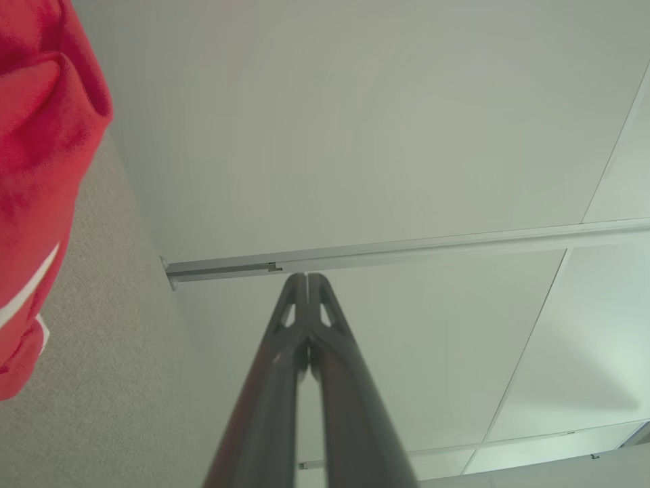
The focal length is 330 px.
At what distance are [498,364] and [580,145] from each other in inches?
27.95

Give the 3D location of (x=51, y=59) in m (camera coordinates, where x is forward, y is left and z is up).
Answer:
(0.107, 0.092, 0.062)

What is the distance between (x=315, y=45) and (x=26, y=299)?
57.1 cm

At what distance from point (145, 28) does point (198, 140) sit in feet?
0.604

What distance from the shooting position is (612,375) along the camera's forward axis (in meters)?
1.200

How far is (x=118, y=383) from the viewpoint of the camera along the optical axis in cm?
27.2

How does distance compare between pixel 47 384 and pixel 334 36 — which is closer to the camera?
pixel 47 384

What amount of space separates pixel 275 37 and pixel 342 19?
111mm

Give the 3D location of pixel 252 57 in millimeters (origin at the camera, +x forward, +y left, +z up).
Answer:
(555, 121, 307)

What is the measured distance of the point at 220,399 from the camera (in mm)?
1012

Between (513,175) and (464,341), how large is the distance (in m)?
0.519

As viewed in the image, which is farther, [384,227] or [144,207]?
[384,227]

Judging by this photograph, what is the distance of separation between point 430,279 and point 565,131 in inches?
16.86

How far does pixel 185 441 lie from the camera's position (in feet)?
1.309

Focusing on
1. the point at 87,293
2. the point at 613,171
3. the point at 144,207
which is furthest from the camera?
the point at 613,171

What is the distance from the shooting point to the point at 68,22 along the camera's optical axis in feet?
0.392

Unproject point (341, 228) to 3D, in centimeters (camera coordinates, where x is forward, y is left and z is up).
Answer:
(75.9, -3.7, 3.4)

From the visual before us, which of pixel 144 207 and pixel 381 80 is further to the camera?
pixel 144 207

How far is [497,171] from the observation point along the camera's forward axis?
729mm

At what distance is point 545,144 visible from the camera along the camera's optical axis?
0.708 meters

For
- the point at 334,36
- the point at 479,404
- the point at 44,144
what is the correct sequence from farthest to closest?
the point at 479,404, the point at 334,36, the point at 44,144

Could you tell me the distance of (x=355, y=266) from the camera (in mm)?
812

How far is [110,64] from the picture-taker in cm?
52.7
